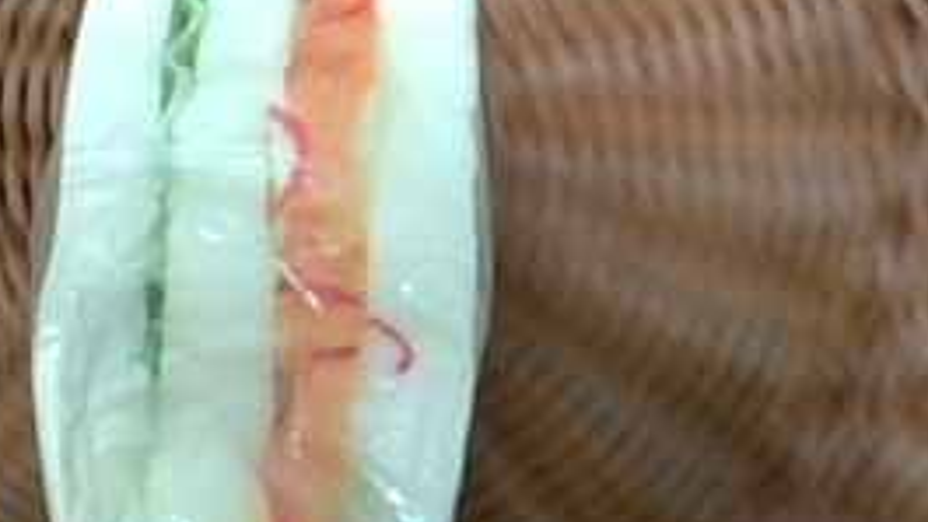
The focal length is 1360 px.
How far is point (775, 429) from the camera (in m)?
0.24
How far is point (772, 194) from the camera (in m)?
0.24
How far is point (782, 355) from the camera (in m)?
0.24
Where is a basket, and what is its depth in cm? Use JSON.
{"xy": [870, 110], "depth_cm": 23.2}
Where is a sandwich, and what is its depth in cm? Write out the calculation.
Position in the image: (260, 359)
Edge pixels: (36, 399), (474, 399)
Span in pixels = 474 - 36 = 438 px
Real span ~ 4.7 cm
Depth = focal length * real span / span in pixels = 1360 * 4.7 / 438 = 14.6 cm
